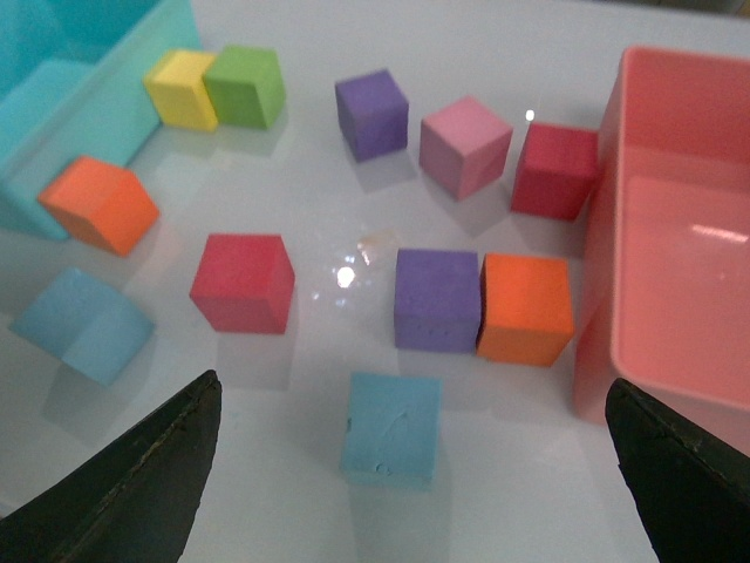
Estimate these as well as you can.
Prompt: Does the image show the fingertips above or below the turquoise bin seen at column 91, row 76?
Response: below

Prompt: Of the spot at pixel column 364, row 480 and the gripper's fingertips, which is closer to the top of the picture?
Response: the gripper's fingertips

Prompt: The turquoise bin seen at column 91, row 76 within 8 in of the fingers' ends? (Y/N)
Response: N

